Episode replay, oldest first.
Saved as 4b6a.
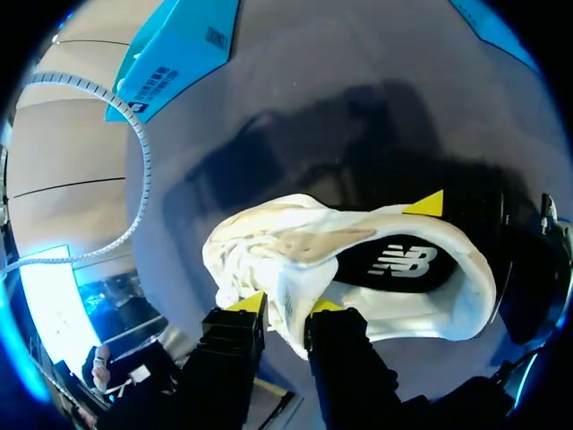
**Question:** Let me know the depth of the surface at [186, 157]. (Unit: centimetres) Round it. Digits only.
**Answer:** 30

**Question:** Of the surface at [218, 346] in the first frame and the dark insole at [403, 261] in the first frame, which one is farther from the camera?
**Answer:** dark insole at [403, 261] in the first frame

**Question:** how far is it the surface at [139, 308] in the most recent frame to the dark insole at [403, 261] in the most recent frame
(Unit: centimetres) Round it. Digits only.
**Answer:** 210

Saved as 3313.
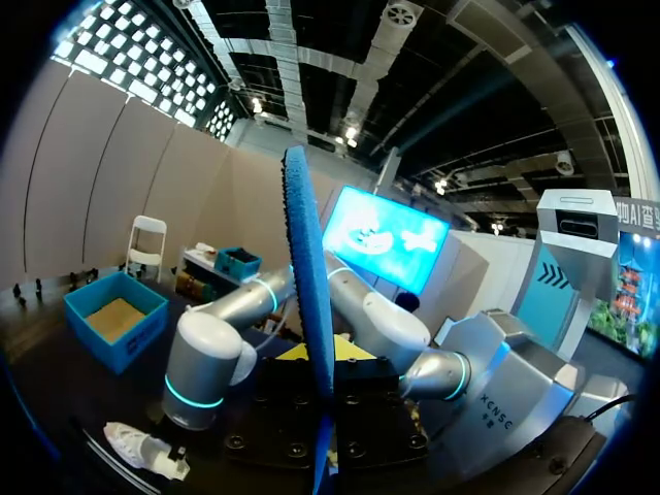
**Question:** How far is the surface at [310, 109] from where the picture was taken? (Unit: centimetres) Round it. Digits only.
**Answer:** 605

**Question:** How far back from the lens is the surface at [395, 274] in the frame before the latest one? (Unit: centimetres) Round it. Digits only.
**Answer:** 14

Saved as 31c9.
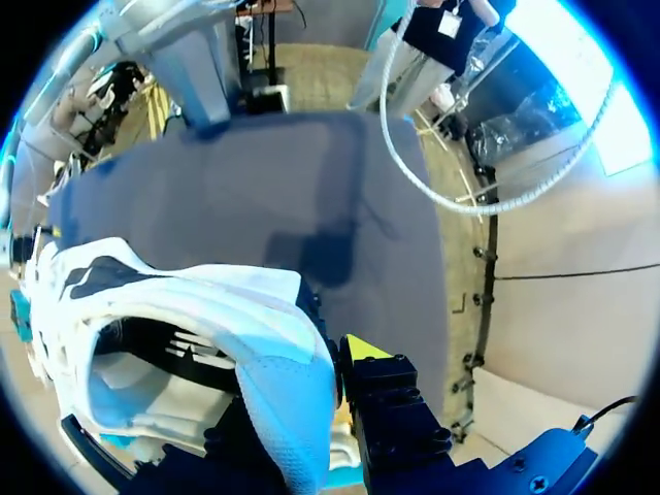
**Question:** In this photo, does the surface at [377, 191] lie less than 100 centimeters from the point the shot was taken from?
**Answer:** Yes

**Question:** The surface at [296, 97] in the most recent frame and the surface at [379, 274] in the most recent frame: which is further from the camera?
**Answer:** surface at [296, 97] in the most recent frame

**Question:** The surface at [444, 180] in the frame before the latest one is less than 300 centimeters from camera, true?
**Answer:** No

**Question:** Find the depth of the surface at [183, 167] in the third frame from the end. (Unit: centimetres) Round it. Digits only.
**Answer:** 31

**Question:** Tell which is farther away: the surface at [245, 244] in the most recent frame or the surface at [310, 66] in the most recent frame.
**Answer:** surface at [310, 66] in the most recent frame

